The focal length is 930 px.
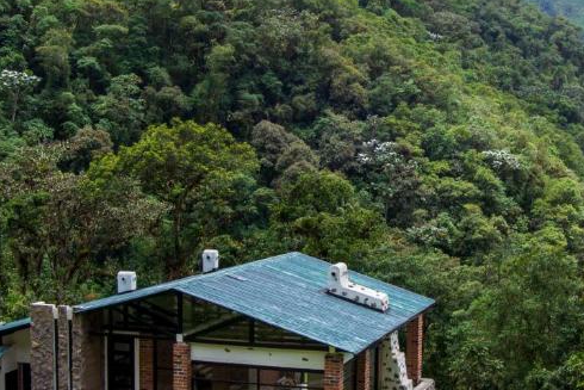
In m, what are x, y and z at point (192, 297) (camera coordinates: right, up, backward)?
(-1.90, -1.97, -17.96)

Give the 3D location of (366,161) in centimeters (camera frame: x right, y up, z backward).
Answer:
(338, 151, -4176)

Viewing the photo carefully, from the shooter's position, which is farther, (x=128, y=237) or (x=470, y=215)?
(x=470, y=215)

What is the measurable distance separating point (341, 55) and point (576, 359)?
29.7m

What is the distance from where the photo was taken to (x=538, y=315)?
2445cm

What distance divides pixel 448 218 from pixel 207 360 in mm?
21884

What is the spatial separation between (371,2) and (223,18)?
17.7 m

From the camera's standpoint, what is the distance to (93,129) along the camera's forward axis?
38741mm

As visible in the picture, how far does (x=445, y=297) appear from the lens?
91.4 feet

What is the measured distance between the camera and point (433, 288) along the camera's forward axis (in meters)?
27.9

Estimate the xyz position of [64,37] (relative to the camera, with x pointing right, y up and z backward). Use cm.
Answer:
(-1050, 731, -4395)

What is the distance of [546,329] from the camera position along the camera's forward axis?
24.5 meters

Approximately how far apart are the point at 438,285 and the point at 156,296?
11.9 metres

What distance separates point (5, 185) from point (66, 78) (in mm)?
16262

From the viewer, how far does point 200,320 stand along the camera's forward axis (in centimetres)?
1821

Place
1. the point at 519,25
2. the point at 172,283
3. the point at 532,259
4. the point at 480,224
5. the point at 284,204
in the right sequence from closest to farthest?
the point at 172,283 → the point at 532,259 → the point at 284,204 → the point at 480,224 → the point at 519,25

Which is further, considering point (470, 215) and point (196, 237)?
point (470, 215)

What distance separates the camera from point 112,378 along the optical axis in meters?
19.4

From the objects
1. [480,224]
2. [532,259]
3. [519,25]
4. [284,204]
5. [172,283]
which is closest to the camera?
[172,283]

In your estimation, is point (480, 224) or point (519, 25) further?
point (519, 25)

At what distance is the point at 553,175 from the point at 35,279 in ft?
94.7

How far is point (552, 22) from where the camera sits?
73.3 metres

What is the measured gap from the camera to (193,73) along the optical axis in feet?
153
